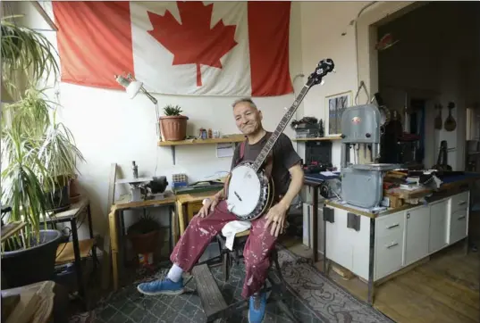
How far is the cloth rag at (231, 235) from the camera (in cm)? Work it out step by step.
Edge pixels: (248, 221), (226, 248)
True size: about 21.7 cm
Apparent size = sqrt((248 - 226)^2 + (248 - 221)^2) = 35 px
Focal length: about 240 px
Depth = focal length * true size / apparent size = 240 * 21.7 / 35 = 148.8 cm
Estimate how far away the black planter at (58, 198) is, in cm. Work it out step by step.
Edge pixels: (57, 185), (57, 211)
True size: about 19.4 cm
Apparent size = 211 - 185 = 26 px
Depth = focal length * true size / apparent size = 240 * 19.4 / 26 = 179.1 cm
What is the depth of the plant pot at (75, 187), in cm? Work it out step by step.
Edge pixels: (72, 177), (75, 196)
True size: about 17.2 cm
Apparent size = sqrt((75 - 72)^2 + (196 - 177)^2) = 19 px
Depth = focal length * true size / apparent size = 240 * 17.2 / 19 = 217.3 cm
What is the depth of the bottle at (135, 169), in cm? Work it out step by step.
Edge pixels: (134, 160), (136, 178)
True size: about 17.8 cm
Apparent size = sqrt((136 - 134)^2 + (178 - 160)^2) = 18 px
Depth = focal length * true size / apparent size = 240 * 17.8 / 18 = 237.3 cm
